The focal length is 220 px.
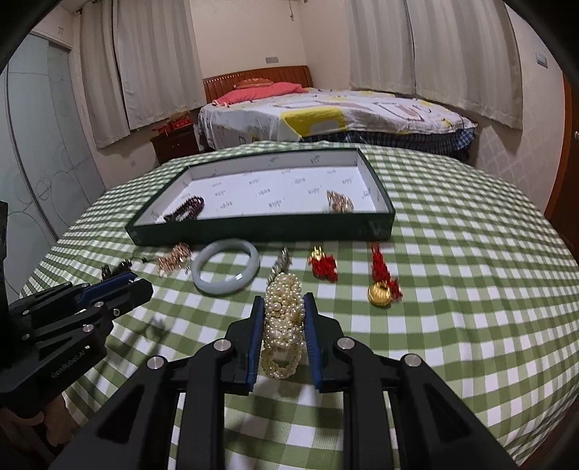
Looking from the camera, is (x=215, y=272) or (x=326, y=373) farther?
(x=215, y=272)

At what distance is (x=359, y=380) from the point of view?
0.06 m

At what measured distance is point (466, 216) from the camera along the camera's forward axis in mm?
226

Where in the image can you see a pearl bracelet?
[283, 325]

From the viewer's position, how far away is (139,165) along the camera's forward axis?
2093 millimetres

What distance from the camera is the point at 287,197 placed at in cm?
30.0

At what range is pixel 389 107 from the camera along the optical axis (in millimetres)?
807

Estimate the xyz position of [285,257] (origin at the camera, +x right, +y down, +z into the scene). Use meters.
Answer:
(0.003, 0.009, 0.208)

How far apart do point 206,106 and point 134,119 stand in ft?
2.67

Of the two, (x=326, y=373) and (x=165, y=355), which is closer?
(x=326, y=373)

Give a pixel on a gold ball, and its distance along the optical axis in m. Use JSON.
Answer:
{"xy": [380, 286], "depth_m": 0.164}

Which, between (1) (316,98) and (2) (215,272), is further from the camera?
(1) (316,98)

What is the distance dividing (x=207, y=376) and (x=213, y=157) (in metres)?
0.56

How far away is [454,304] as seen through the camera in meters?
0.14

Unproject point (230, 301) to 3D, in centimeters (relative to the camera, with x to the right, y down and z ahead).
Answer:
(-4.4, 4.6, 18.3)

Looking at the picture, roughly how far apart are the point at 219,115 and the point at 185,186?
1179mm

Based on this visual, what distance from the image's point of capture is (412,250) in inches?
7.80

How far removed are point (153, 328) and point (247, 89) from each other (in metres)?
2.38

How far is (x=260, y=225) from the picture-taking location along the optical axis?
220 mm
